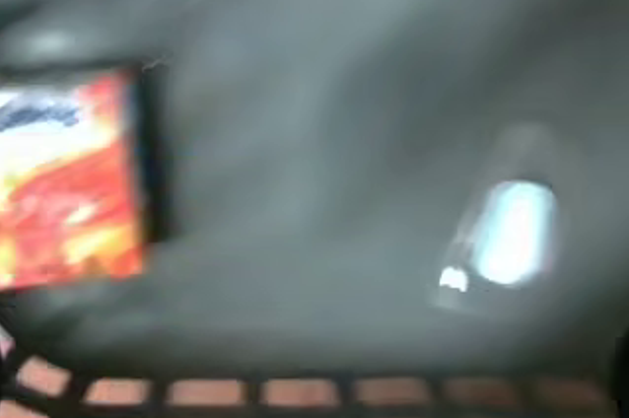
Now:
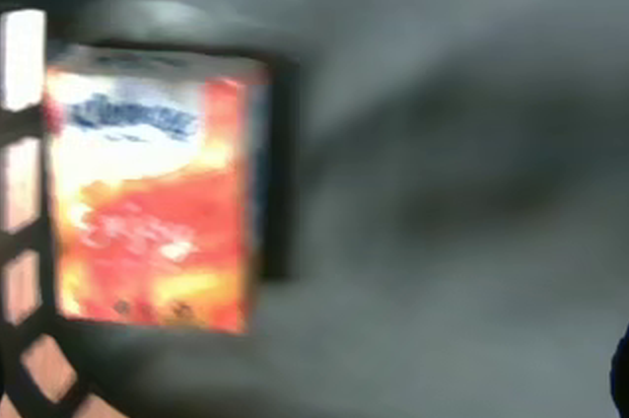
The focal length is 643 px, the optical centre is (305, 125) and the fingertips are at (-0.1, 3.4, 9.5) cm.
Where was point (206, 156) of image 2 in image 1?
[94, 138]
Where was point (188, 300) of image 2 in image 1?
[95, 254]
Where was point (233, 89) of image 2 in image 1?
[109, 85]
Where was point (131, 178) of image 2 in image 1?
[38, 164]
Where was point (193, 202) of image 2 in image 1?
[89, 175]
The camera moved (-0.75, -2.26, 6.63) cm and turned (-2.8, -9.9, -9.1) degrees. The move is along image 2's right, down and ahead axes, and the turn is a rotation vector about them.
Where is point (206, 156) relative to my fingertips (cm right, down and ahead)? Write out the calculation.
Match in image 1: (94, 138)
Lens distortion: small
Corrected for the turn = (94, 138) rotated by (2.8, 9.9, 9.1) degrees = (214, 83)
Parallax in y = 83 − 156 = -73 px
Pixels from centre = 83 − 125 = -42 px
Depth = (focal length × move down − pixels from centre × move ahead) / parallax = (643 × (-2.26) − (-42) × 6.63) / (-73) = (-1453.18 − (-278.46)) / (-73) = -1174.72 / (-73) = 16.1 cm
Right of the camera = (x − centre x) × depth / focal length = (206 − 305) × 16.1 / 643 = -2.5 cm
Down from the camera = (y − centre y) × depth / focal length = (156 − 125) × 16.1 / 643 = 0.8 cm
From the fingertips = (right, down, depth) − fingertips = (-2.5, 0.8, 16.1) − (-0.1, 3.4, 9.5) = (-2.4, -2.6, 6.6) cm
If I closed now, would that point be between the fingertips? no
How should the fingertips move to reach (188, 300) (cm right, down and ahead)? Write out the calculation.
Match in image 1: (95, 254)
Lens distortion: small
Corrected for the turn = (95, 254) rotated by (2.8, 9.9, 9.1) degrees = (199, 193)
Parallax in y = 193 − 300 = -107 px
Pixels from centre = 193 − 125 = 68 px
Depth = (focal length × move down − pixels from centre × move ahead) / parallax = (643 × (-2.26) − 68 × 6.63) / (-107) = (-1453.18 − 450.84) / (-107) = -1904.02 / (-107) = 17.8 cm
Right of the camera = (x − centre x) × depth / focal length = (188 − 305) × 17.8 / 643 = -3.2 cm
Down from the camera = (y − centre y) × depth / focal length = (300 − 125) × 17.8 / 643 = 4.8 cm
From the fingertips = (right, down, depth) − fingertips = (-3.2, 4.8, 17.8) − (-0.1, 3.4, 9.5) = (-3.1, 1.4, 8.3) cm
If I closed now, would that point be between the fingertips? no
